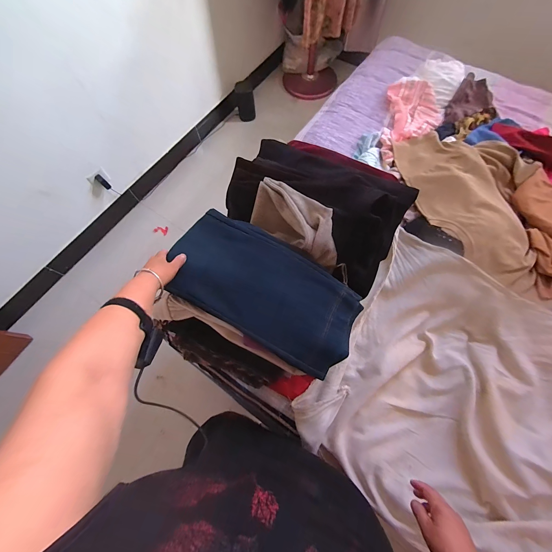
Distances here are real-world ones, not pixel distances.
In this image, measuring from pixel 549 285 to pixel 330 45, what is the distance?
2.262 m

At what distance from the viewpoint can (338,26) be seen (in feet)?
5.079

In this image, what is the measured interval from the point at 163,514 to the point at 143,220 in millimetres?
1791

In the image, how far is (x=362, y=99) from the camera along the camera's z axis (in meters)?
1.212

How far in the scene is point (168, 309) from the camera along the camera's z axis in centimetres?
65.3

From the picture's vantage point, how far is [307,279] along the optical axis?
622 mm

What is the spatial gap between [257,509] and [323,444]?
573 mm

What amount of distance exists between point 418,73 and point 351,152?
599 millimetres

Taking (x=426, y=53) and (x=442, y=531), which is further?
(x=426, y=53)

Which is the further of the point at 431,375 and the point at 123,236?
the point at 123,236

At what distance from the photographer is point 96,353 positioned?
334 millimetres

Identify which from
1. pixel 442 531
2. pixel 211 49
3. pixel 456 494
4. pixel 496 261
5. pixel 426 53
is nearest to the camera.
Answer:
pixel 442 531

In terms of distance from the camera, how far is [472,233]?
0.797m

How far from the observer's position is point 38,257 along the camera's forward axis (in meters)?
1.425

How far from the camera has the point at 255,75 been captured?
6.519ft

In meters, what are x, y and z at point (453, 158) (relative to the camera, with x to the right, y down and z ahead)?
(0.612, -0.404, 0.893)

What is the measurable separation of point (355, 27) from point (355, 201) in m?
1.955

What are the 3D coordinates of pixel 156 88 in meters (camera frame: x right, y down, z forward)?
(-0.719, -1.134, 1.560)

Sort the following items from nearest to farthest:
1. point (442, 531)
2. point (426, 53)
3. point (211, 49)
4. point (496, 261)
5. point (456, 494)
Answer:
point (442, 531) → point (456, 494) → point (496, 261) → point (426, 53) → point (211, 49)

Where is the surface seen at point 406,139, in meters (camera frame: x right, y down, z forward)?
(0.539, -0.564, 1.068)

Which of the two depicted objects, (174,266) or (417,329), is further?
(417,329)

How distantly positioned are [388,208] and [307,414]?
0.605 metres

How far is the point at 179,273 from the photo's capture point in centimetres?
60.3
